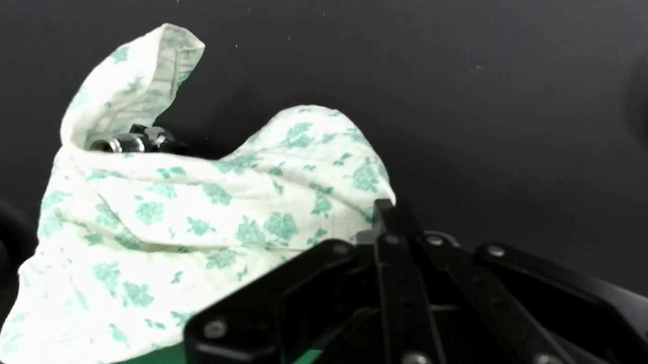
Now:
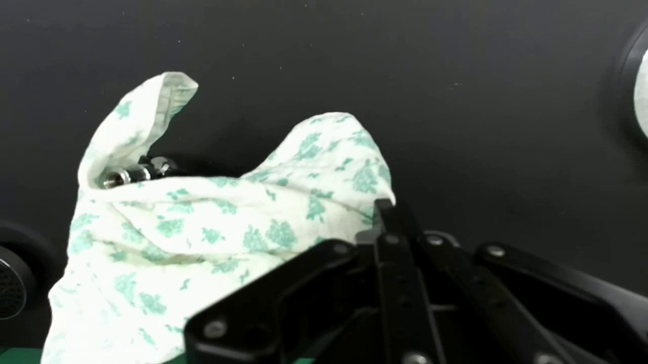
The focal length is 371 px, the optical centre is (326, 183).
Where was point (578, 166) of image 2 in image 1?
[595, 161]
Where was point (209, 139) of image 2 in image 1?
[205, 112]
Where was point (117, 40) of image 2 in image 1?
out of view
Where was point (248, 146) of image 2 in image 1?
[247, 122]
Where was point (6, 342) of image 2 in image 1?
out of view
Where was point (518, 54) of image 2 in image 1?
[545, 37]
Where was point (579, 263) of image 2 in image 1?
[586, 262]
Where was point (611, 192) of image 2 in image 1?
[625, 190]
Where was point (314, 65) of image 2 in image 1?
[325, 36]
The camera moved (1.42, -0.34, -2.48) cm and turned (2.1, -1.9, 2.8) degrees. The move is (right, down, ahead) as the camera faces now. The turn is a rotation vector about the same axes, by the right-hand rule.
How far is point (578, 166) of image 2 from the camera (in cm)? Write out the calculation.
In image 1: (595, 161)
Lens distortion: small
Corrected for the turn = (595, 161) rotated by (-2.1, 1.9, -2.8) degrees = (613, 161)
Shift in x = 613 - 578 = 35 px
Pixels from centre = 613 - 326 = 287 px
Depth = (focal length × move right - pixels from centre × move ahead) / shift = (371 × 1.42 - 287 × (-2.48)) / 35 = (526.82 - (-711.76)) / 35 = 1238.58 / 35 = 35.4 cm
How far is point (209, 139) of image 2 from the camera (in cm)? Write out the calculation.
In image 1: (205, 112)
Lens distortion: small
Corrected for the turn = (205, 112) rotated by (-2.1, 1.9, -2.8) degrees = (216, 132)
Shift in x = 216 - 209 = 7 px, too small to triangulate
Depth by eye ≈ 36.6 cm
